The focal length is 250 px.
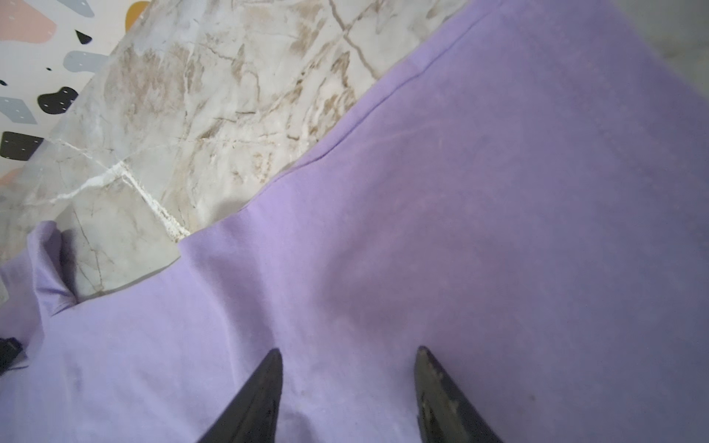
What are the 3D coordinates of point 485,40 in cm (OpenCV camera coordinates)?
(5.3, -6.5, 9.7)

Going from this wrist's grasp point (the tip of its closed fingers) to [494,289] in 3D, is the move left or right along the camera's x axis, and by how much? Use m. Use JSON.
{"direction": "right", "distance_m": 0.053}

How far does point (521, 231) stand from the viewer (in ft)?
0.284

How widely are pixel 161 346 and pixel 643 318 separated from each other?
9.10 inches

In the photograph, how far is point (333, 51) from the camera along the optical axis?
126 millimetres

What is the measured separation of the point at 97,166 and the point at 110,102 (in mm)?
56

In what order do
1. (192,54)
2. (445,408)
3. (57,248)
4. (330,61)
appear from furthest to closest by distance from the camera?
(57,248), (192,54), (330,61), (445,408)

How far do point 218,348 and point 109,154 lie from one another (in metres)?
0.196

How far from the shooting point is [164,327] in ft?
0.533

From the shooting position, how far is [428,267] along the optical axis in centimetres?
9.9

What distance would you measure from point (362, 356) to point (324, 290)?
0.031m

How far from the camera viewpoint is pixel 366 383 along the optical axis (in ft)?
0.343

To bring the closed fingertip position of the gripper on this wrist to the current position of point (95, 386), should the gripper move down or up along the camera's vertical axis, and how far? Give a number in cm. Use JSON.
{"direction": "down", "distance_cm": 7.0}

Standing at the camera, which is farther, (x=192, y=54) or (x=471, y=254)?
(x=192, y=54)

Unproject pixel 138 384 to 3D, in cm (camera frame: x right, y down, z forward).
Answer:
(-14.2, 10.4, 16.7)

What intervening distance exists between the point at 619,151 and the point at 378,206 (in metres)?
0.079

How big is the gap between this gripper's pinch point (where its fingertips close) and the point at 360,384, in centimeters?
2.0

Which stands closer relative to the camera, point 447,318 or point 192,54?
point 447,318

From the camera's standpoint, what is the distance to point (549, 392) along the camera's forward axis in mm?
80

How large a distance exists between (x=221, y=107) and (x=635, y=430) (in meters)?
0.223

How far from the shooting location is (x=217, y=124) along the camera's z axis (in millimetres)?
159

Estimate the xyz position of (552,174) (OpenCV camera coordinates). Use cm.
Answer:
(6.9, -1.4, 8.4)

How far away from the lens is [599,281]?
0.253ft

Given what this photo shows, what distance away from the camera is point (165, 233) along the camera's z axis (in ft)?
0.566

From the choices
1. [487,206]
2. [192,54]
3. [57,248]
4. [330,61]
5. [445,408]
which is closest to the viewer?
[445,408]

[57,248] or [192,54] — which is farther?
[57,248]

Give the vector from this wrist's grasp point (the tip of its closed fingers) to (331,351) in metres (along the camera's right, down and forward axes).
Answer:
(-0.007, 0.005, 0.017)
